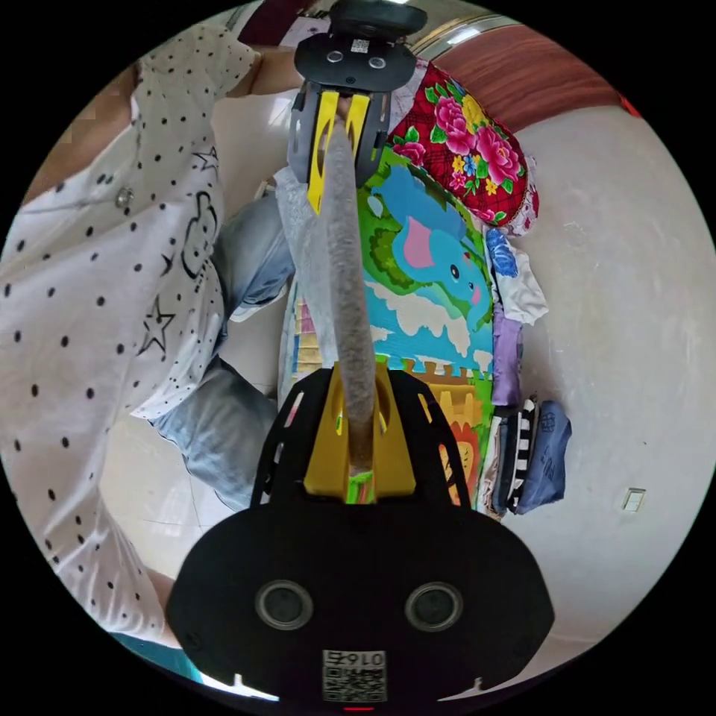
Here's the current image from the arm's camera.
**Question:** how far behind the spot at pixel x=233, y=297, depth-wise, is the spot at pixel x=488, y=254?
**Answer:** 251 millimetres

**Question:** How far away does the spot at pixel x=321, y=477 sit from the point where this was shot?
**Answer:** 61 millimetres

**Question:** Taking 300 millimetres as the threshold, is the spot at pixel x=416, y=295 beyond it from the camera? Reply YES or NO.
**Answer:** YES

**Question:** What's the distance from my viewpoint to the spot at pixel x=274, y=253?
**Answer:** 499 millimetres

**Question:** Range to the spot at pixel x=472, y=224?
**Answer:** 741 millimetres

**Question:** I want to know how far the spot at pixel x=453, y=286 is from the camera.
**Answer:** 621 millimetres

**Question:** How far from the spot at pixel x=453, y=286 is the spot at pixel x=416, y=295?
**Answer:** 195 millimetres

